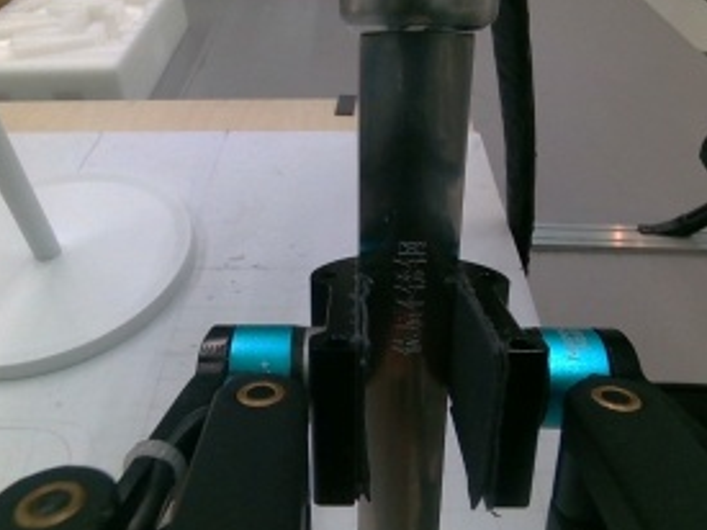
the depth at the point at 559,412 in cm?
7.4
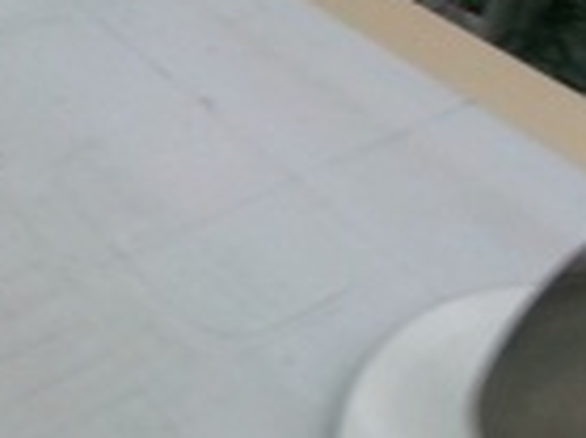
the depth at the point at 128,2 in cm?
56.5
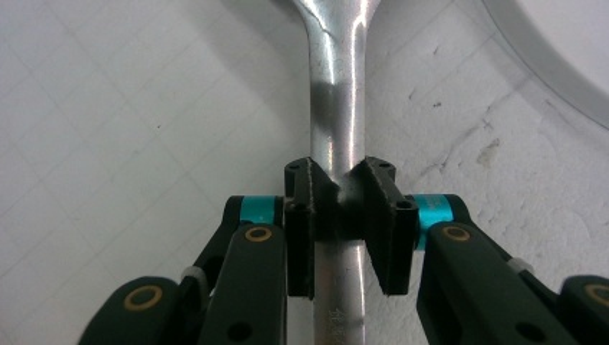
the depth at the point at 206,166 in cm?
12.1
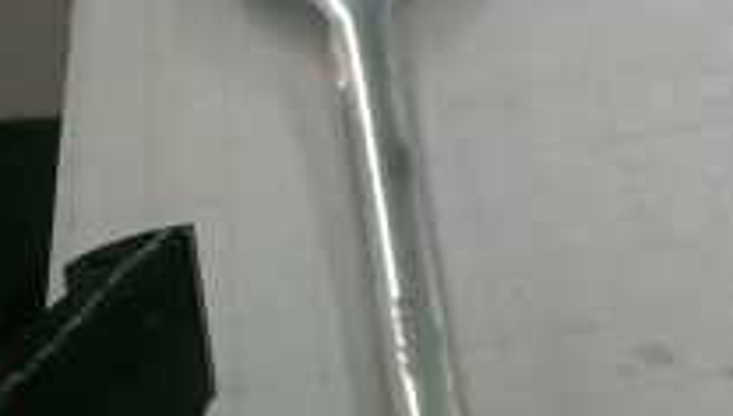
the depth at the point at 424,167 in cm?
23.4
